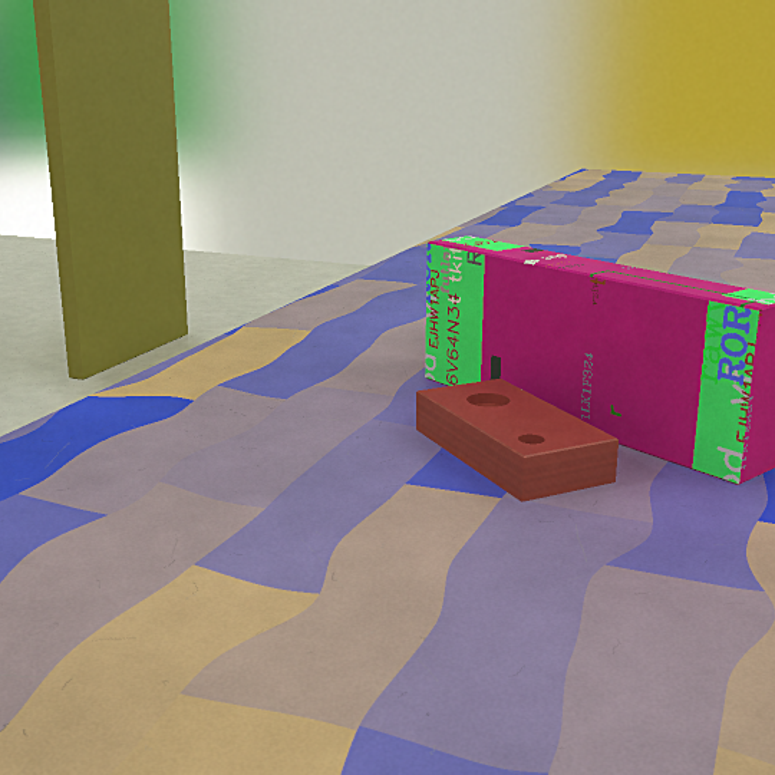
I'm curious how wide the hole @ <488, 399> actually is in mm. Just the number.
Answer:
16
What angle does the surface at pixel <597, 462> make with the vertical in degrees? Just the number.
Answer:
0
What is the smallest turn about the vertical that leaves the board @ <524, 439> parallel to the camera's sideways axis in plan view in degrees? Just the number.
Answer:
64
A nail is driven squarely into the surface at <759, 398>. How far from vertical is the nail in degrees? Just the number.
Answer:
90
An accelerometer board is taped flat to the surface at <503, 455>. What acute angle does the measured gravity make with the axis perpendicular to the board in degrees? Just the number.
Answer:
89
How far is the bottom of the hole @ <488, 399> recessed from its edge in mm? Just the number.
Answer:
4
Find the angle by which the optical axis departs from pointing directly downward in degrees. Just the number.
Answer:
72
